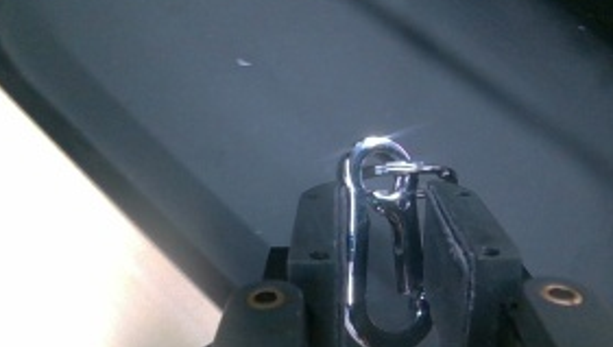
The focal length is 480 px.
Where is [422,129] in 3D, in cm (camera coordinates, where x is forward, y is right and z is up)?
(15.9, 3.9, 1.5)

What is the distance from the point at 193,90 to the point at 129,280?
6.8 centimetres

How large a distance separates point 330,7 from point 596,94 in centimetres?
9.7

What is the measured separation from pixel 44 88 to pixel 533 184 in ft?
0.570

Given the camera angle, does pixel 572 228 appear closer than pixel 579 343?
No

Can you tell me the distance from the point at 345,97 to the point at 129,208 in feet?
0.271

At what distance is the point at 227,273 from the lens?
15.6 centimetres

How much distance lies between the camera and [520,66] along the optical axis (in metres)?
0.159

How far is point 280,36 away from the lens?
6.78 inches

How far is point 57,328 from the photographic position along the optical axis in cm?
15.8

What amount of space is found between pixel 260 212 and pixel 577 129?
4.29 inches

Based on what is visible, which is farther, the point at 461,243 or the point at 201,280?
the point at 201,280

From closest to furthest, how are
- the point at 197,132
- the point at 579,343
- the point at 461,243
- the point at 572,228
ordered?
the point at 579,343, the point at 461,243, the point at 572,228, the point at 197,132

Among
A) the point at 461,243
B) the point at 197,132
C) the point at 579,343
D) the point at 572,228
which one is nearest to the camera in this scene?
the point at 579,343

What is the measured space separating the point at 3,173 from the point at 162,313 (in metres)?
0.077

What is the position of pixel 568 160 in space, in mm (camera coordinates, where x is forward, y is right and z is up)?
(151, 86, 4)

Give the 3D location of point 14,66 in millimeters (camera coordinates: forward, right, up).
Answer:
(182, -106, 39)

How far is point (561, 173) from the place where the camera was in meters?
0.150

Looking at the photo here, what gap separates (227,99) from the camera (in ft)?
0.555

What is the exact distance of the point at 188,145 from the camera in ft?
0.549

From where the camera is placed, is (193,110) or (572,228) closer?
(572,228)

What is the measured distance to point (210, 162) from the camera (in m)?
0.165

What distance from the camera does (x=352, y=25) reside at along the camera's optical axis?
17.0 centimetres
